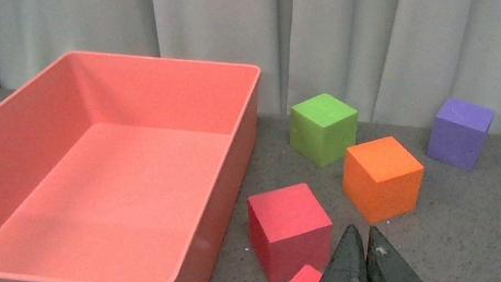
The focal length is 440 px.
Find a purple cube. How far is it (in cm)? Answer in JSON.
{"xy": [463, 122], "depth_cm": 52.7}
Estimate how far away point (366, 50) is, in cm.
58.3
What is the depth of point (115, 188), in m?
0.489
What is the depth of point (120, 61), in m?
0.530
